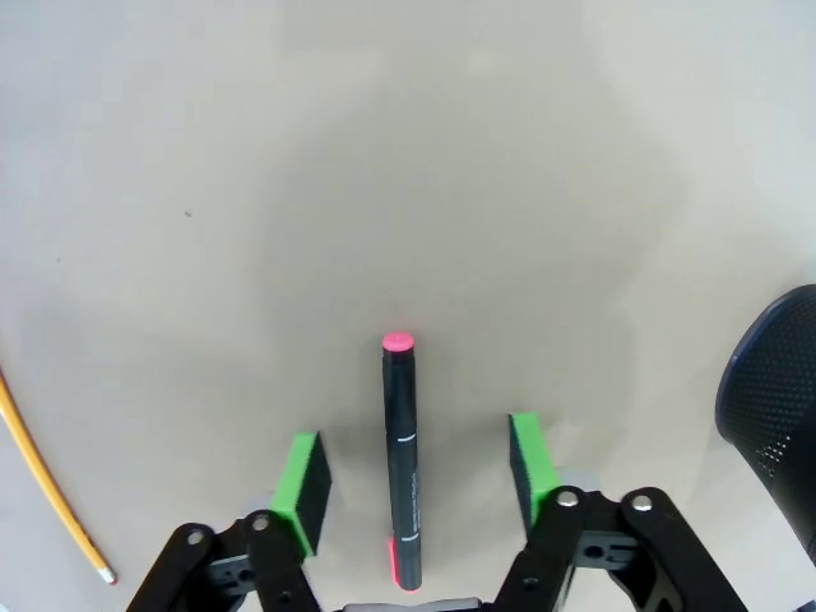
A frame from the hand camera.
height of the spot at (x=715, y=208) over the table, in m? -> ~0.000 metres
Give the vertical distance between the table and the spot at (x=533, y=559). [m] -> ~0.070 metres
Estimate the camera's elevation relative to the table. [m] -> ~0.123 metres
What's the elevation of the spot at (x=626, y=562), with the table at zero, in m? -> ~0.067 metres
